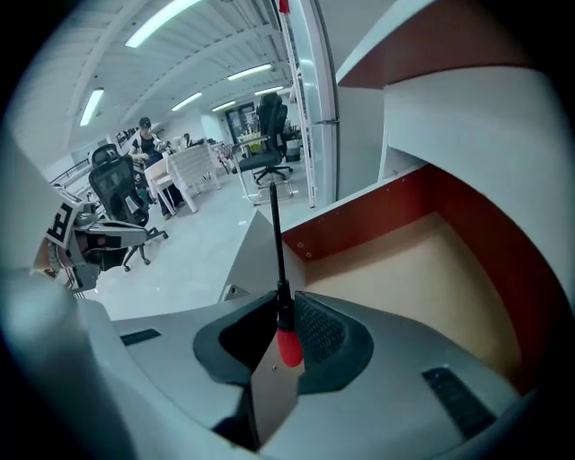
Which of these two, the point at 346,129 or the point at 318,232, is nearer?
the point at 318,232

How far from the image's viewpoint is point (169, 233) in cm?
135.0

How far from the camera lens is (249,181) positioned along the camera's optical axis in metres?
2.124

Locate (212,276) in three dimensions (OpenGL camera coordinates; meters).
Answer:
(-0.498, -0.338, -0.826)

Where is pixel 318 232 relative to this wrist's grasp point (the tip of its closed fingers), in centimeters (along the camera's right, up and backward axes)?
(6.2, 4.3, -11.8)

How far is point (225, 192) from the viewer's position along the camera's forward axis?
1964 millimetres

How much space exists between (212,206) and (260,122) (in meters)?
1.203

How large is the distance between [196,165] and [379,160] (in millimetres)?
2018

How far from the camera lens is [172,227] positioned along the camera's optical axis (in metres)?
1.438

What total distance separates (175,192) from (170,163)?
2.902 feet

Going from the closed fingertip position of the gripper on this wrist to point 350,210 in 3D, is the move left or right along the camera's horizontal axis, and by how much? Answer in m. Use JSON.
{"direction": "right", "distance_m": 0.106}

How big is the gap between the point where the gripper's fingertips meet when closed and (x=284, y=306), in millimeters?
15

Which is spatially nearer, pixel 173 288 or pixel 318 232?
pixel 318 232

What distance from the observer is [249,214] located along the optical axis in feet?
4.383

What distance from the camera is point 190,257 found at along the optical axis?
0.992 metres

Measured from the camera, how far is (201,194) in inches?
84.59

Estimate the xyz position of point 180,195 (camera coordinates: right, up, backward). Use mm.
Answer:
(-1816, 535, -1960)

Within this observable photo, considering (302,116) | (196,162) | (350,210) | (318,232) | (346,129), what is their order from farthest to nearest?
(196,162) > (302,116) > (346,129) > (318,232) > (350,210)

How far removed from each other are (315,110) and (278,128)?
3.504ft

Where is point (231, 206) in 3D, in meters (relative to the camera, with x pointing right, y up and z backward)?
(-0.654, 0.244, -1.553)

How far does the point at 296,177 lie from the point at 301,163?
70.3 centimetres

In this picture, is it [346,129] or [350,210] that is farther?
[346,129]

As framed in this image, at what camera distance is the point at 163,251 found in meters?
1.110

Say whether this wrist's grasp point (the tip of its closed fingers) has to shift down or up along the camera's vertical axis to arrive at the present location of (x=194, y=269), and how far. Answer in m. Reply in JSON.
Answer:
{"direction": "down", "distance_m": 0.270}

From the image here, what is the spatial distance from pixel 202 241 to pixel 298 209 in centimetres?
93.3

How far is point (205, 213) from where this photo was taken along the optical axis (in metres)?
1.544

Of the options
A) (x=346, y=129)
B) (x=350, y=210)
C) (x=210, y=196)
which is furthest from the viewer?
(x=210, y=196)
